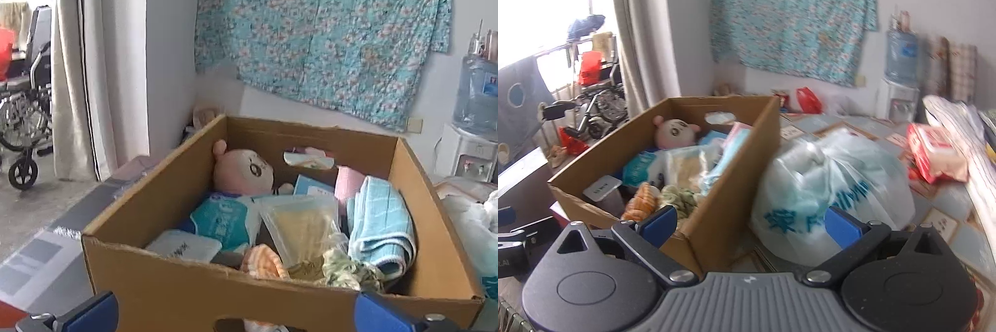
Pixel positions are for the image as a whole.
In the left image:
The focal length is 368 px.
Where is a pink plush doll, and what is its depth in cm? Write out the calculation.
Pixel: (243, 170)
Edges: (213, 168), (272, 168)
Apparent size = 272 - 213 = 59 px
Actual size ≈ 8.7 cm
Depth = focal length · actual size / apparent size = 368 · 8.7 / 59 = 54.3 cm
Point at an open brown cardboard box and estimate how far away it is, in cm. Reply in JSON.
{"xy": [278, 306], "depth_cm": 23.6}
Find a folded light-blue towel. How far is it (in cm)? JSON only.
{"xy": [380, 232], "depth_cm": 38.3}
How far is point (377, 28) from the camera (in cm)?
163.0
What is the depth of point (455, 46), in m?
1.54
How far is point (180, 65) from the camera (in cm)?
179.1
